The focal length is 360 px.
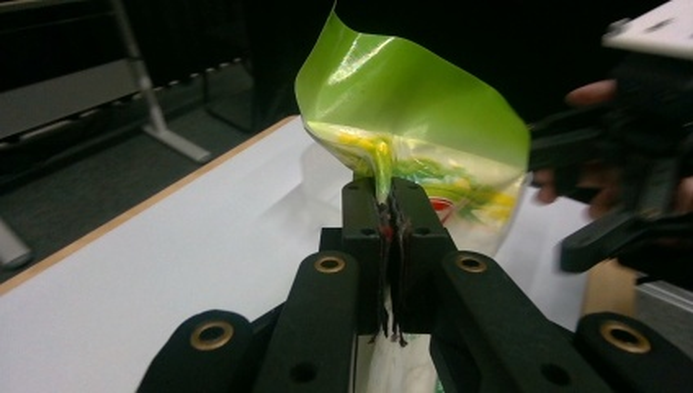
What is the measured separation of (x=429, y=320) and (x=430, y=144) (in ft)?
0.264

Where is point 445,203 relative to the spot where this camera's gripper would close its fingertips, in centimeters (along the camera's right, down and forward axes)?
(3.1, -0.5, 3.2)

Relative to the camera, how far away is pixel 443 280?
70mm

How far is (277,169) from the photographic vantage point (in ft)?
1.762

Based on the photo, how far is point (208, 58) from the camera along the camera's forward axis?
2363mm

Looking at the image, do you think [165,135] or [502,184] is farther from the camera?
[165,135]

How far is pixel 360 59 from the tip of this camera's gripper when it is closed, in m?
0.063

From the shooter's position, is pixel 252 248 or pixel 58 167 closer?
pixel 252 248

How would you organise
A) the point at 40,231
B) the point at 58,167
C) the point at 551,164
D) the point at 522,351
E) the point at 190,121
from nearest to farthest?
1. the point at 522,351
2. the point at 551,164
3. the point at 40,231
4. the point at 58,167
5. the point at 190,121

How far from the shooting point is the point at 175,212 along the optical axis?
1.514ft

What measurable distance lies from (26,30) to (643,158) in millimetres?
1843

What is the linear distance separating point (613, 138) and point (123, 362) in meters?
0.417

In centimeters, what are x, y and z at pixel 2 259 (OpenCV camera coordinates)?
(-114.1, 20.7, 116.9)

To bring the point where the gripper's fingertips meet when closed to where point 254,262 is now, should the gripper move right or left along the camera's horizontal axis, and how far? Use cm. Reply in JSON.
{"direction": "left", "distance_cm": 11.4}

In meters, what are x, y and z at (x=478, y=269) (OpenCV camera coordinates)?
(0.026, 0.014, 0.070)

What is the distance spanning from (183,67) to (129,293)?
2.253 m

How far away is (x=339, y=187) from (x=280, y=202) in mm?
83

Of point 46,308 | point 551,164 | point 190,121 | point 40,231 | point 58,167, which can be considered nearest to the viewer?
point 551,164

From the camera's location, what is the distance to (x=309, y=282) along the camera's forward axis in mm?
67

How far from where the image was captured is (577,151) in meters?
0.227

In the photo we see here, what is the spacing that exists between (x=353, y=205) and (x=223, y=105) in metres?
2.208

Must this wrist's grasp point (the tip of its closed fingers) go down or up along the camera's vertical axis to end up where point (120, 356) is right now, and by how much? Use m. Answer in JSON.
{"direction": "down", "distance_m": 0.135}

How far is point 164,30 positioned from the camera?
2066 mm

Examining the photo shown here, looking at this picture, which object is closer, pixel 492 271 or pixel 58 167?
pixel 492 271

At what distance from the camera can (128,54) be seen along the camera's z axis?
4.969 feet

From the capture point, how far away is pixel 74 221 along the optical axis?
134.4 cm

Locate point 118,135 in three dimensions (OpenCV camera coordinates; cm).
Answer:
(-119.0, -32.2, 183.6)
